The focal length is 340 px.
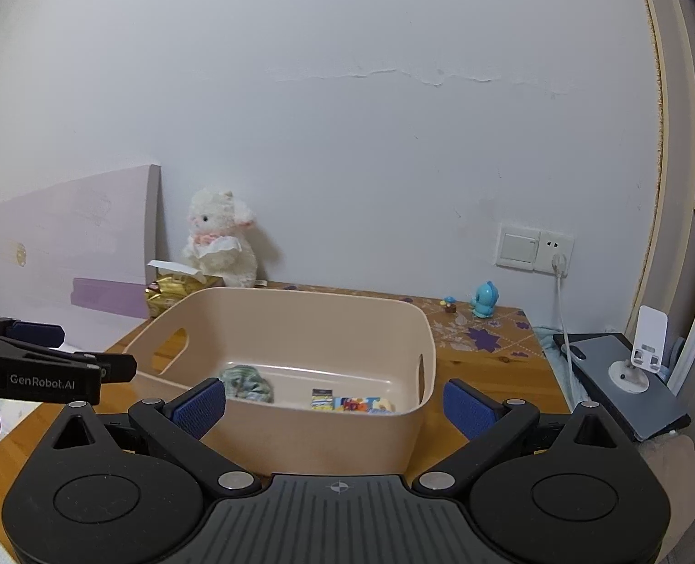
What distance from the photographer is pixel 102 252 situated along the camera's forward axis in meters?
0.748

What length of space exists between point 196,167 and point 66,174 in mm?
569

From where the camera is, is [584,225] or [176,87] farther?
[176,87]

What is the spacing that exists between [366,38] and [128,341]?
726 millimetres

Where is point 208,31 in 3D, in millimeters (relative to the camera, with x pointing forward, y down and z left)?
(582, -588, 313)

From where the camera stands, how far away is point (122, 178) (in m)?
0.709

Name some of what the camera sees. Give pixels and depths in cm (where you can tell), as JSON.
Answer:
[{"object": "packets", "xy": [352, 403]}, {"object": "scrunchie", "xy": [248, 382], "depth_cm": 38.9}]

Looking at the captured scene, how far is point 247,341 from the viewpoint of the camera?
1.497ft

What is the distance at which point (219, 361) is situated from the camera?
0.456 m

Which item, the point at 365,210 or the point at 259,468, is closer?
the point at 259,468

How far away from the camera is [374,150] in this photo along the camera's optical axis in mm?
634

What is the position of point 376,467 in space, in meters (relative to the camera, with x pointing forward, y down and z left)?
(0.257, 0.155, -0.025)

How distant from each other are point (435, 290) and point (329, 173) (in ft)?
1.077

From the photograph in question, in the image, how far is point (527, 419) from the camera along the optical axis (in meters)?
0.077

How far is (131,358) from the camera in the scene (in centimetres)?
18.6

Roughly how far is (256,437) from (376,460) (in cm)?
10.0

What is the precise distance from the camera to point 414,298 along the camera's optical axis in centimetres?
71.1

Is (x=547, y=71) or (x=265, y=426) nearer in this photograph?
(x=265, y=426)
